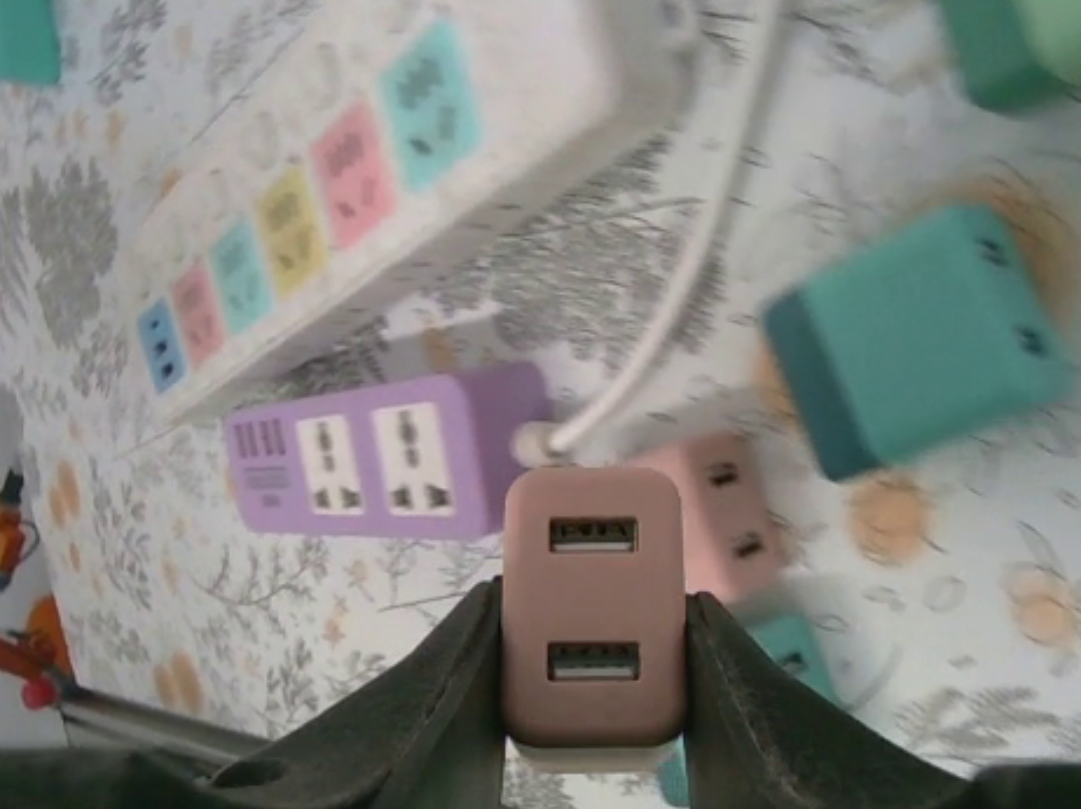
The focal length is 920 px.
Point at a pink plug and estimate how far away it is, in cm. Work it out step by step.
Pixel: (593, 548)
Edge pixels: (593, 468), (593, 749)
Size in the image = 749 - 468 = 281 px
Actual size ~ 3.9 cm
Depth = focal length * actual size / size in the image = 920 * 3.9 / 281 = 12.8 cm
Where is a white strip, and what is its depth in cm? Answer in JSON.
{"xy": [324, 192], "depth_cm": 28.1}
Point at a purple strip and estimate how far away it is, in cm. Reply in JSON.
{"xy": [382, 454], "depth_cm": 28.9}
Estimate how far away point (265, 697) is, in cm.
46.3
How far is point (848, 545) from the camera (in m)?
0.216
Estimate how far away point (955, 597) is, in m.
0.200
